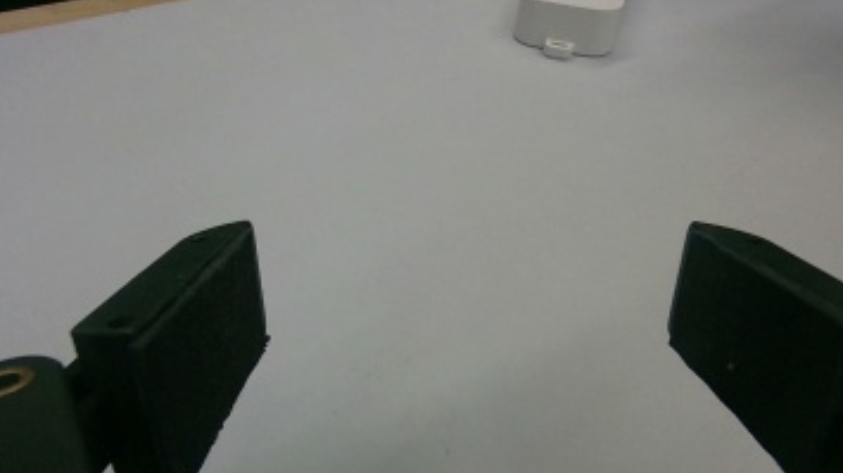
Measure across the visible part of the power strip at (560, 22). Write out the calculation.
True size ≈ 6.8 cm
Edge pixels: (516, 22), (620, 22)
Size in the image = 620 - 516 = 104 px
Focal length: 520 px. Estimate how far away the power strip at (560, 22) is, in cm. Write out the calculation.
Depth = focal length · true size / size in the image = 520 · 6.8 / 104 = 34.0 cm
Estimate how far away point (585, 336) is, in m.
0.198
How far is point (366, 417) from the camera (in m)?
0.174
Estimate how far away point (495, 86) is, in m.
0.324
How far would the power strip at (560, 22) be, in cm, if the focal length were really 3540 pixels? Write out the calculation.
Depth = focal length · true size / size in the image = 3540 · 6.8 / 104 = 231.5 cm
